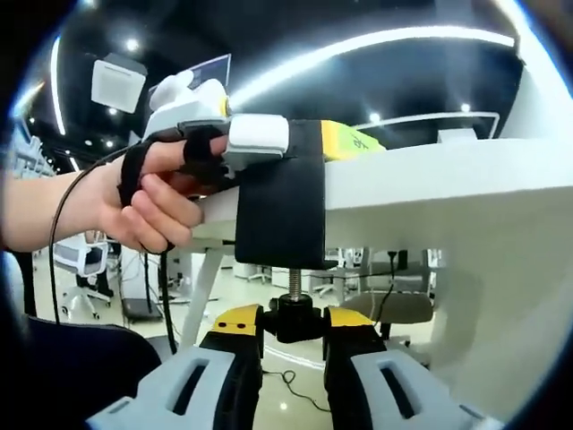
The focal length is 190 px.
From where this photo was taken, how far away is pixel 357,116? Roughly is fine.
Answer: 2.8 metres.
How far apart, point to point, are pixel 243,71 and pixel 158,182? Roughly is fine.
Answer: 2.8 metres.
Straight-line distance, pixel 351,170 to pixel 357,116? Roughly is fine.
Answer: 3.3 metres.
